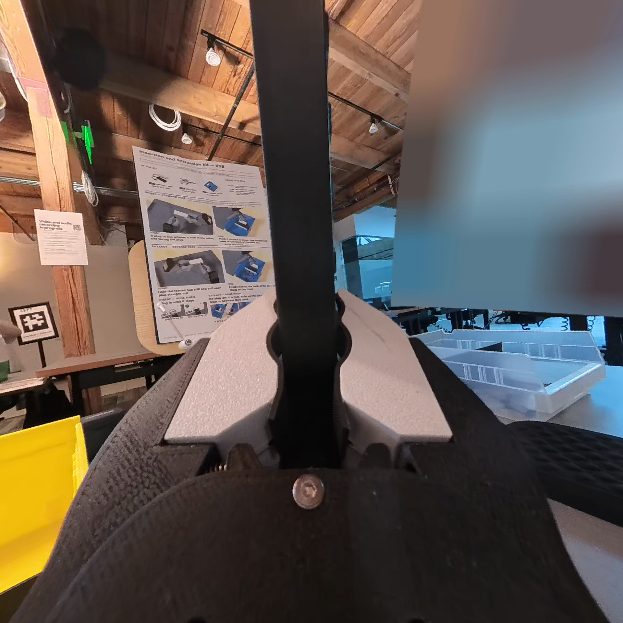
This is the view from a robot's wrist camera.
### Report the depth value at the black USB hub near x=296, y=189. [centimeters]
Roughly 8.2 centimeters from the viewpoint.

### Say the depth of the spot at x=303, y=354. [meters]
Looks like 0.095 meters.

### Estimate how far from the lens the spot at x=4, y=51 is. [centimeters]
I'd estimate 196.7 centimeters.

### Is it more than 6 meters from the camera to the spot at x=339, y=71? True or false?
False

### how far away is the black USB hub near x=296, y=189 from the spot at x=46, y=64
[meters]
My estimate is 3.184 meters.

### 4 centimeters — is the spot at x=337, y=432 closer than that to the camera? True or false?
False

